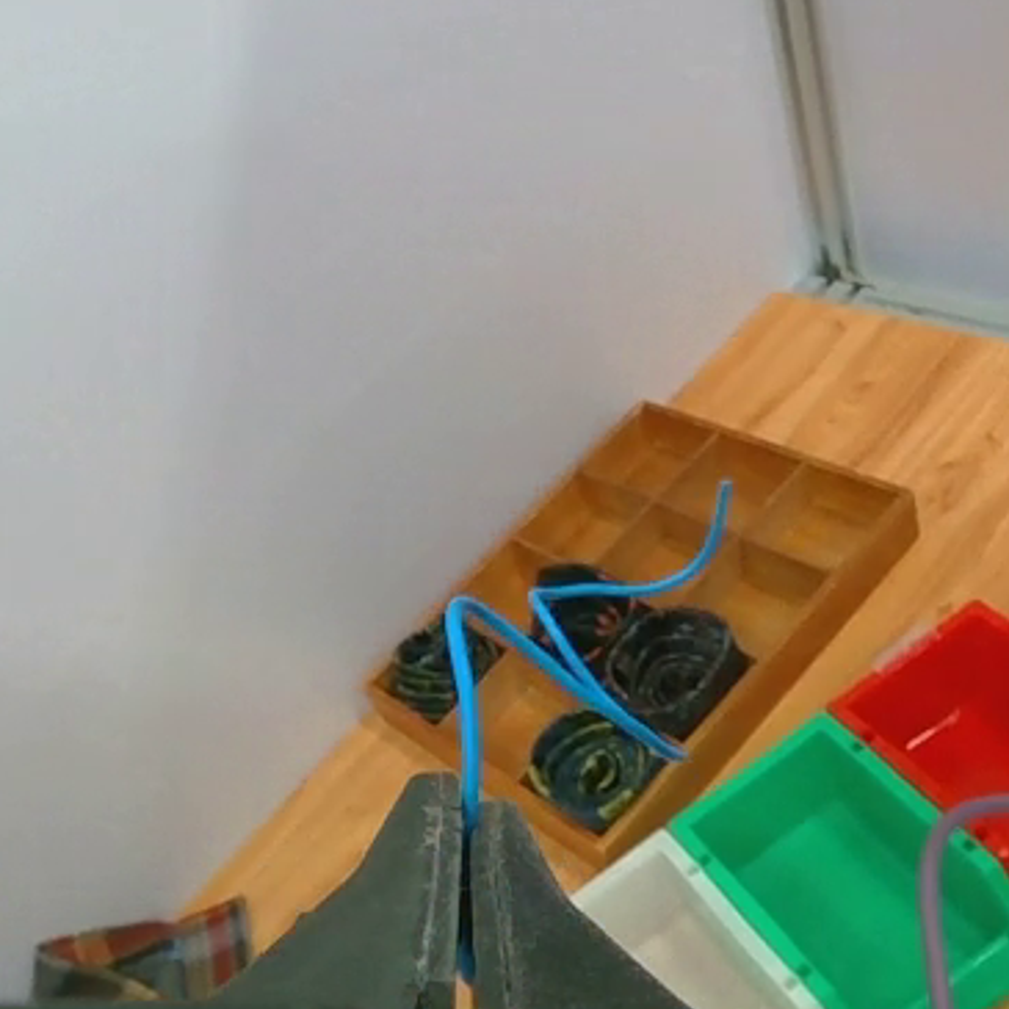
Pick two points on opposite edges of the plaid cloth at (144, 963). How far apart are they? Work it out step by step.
Actual size ≈ 15.4 cm
Opposite edges: (34, 988), (250, 940)
Size in the image = √((250 − 34)² + (988 − 940)²) = 221 px
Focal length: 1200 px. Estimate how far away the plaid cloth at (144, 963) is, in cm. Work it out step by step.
Depth = focal length × actual size ÷ size in the image = 1200 × 15.4 ÷ 221 = 83.6 cm
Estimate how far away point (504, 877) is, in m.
0.110
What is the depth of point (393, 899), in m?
0.103
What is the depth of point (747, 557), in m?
0.896
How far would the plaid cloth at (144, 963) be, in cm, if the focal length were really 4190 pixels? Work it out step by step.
Depth = focal length × actual size ÷ size in the image = 4190 × 15.4 ÷ 221 = 292.0 cm
